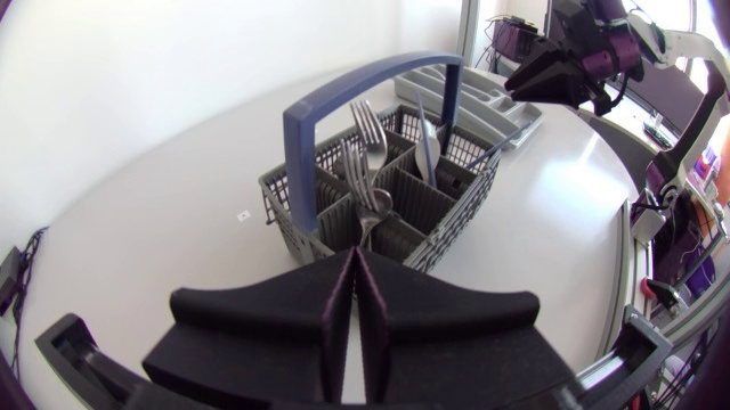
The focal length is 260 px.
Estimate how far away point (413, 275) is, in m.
0.07
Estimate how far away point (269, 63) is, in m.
0.63
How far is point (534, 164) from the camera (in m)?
0.43
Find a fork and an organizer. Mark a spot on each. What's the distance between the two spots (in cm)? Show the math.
Fork: at (368, 124), depth: about 20.3 cm
Organizer: at (414, 235), depth: about 19.1 cm
Gap across the image: about 9.3 cm
Depth gap = 20.3 - 19.1 = 1.2 cm
Total distance = sqrt(gap across the image^2 + depth gap^2) = sqrt(9.3^2 + 1.2^2) = 9.4 cm
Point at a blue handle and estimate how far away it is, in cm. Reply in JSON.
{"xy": [346, 87], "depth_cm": 13.9}
